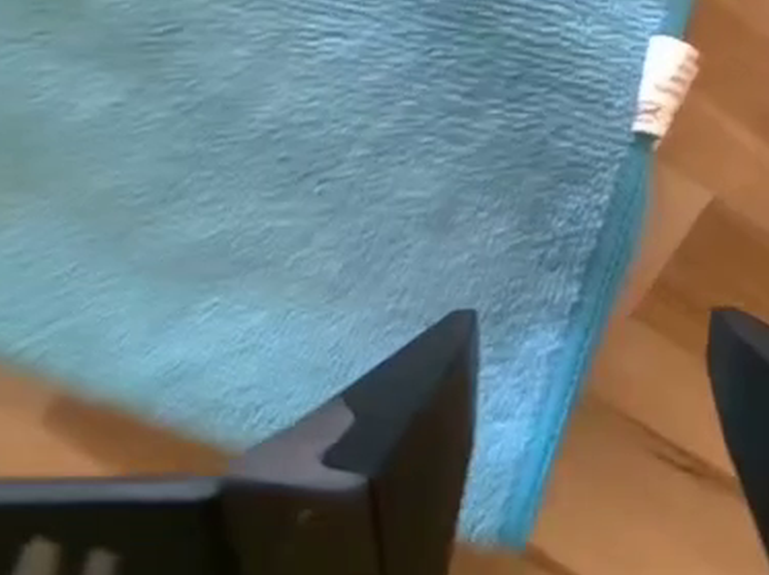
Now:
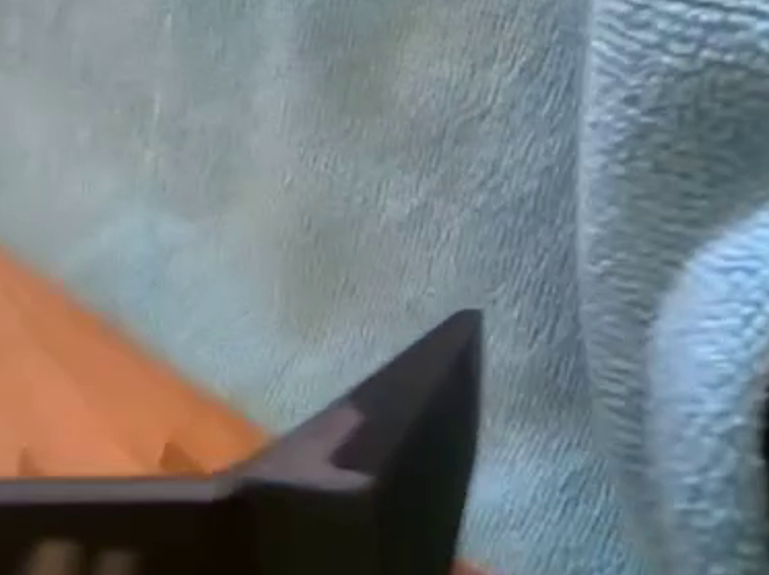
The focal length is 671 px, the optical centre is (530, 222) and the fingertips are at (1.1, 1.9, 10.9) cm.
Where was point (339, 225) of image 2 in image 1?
[22, 121]
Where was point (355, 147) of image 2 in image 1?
[45, 49]
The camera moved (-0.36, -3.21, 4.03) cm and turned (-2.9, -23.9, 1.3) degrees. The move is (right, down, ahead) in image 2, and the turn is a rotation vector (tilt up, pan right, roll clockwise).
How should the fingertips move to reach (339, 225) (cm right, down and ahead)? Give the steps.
In image 1: (22, 121)
Lens distortion: small
With the camera's turn undone = (22, 121) rotated by (2.9, 23.9, -1.3) degrees = (368, 114)
Parallax in y = 114 - 225 = -111 px
Pixels from centre = 114 - 222 = -108 px
Depth = (focal length * move down - pixels from centre * move ahead) / parallax = (671 * (-3.21) - (-108) * 4.03) / (-111) = (-2153.91 - (-435.24)) / (-111) = -1718.67 / (-111) = 15.5 cm
Right of the camera = (x - centre x) * depth / focal length = (339 - 530) * 15.5 / 671 = -4.4 cm
Down from the camera = (y - centre y) * depth / focal length = (225 - 222) * 15.5 / 671 = 0.1 cm
From the fingertips = (right, down, depth) - fingertips = (-4.4, 0.1, 15.5) - (1.1, 1.9, 10.9) = (-5.5, -1.8, 4.6) cm
Between the fingers? no
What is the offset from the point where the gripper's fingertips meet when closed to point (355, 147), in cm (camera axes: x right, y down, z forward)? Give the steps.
In image 1: (45, 49)
Lens distortion: small
With the camera's turn undone = (45, 49) rotated by (2.9, 23.9, -1.3) degrees = (381, 52)
Parallax in y = 52 - 147 = -95 px
Pixels from centre = 52 - 222 = -170 px
Depth = (focal length * move down - pixels from centre * move ahead) / parallax = (671 * (-3.21) - (-170) * 4.03) / (-95) = (-2153.91 - (-685.1)) / (-95) = -1468.81 / (-95) = 15.5 cm
Right of the camera = (x - centre x) * depth / focal length = (355 - 530) * 15.5 / 671 = -4.0 cm
Down from the camera = (y - centre y) * depth / focal length = (147 - 222) * 15.5 / 671 = -1.7 cm
From the fingertips = (right, down, depth) - fingertips = (-4.0, -1.7, 15.5) - (1.1, 1.9, 10.9) = (-5.1, -3.6, 4.6) cm
Between the fingers? no
